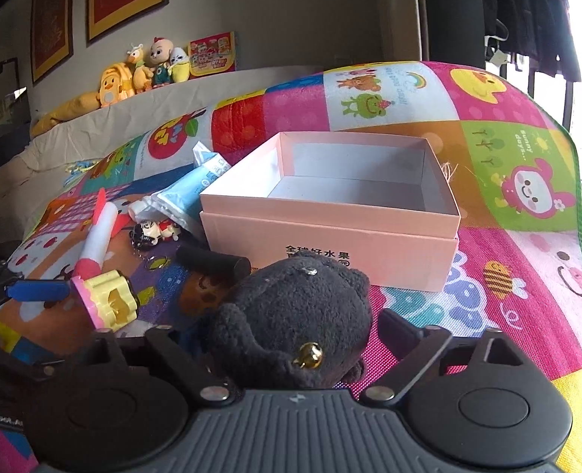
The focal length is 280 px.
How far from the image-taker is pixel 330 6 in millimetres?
909

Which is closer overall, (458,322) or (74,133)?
(458,322)

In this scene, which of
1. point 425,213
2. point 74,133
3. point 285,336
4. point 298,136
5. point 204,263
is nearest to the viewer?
point 285,336

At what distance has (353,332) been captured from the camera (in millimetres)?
109

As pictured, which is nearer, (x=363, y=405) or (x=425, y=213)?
(x=363, y=405)

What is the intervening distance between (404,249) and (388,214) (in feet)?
0.096

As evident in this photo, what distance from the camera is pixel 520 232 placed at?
0.836ft

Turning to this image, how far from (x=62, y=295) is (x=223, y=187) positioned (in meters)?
0.178

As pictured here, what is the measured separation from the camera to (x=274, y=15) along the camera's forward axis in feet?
3.204

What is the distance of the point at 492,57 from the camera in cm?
88.6

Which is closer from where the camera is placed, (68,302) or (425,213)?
(425,213)

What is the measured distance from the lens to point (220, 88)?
3.291 ft

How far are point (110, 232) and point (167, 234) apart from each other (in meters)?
0.096

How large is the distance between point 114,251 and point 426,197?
1.215 ft

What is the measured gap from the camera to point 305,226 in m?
0.198

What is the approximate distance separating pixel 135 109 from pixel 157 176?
0.958 meters

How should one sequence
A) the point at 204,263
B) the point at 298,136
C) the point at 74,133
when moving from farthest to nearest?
1. the point at 74,133
2. the point at 298,136
3. the point at 204,263

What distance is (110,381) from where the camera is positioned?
52 millimetres

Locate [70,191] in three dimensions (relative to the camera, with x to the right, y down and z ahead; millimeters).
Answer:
(-582, -124, 562)

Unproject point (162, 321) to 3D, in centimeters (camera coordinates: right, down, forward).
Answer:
(-9.9, 6.4, 19.2)

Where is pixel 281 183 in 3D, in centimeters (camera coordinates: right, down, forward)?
(-1.2, -7.2, 37.4)

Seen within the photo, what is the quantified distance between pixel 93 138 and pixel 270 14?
1.134m

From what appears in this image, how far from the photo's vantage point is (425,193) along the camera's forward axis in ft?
0.988
